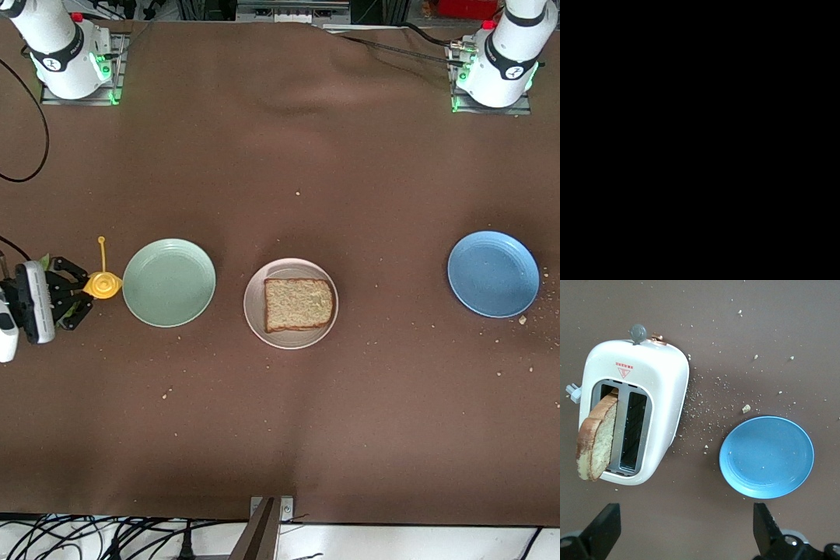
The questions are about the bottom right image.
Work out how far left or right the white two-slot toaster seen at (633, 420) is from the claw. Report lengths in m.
0.099 m left
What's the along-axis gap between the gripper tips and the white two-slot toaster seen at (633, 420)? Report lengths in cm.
20.2 cm
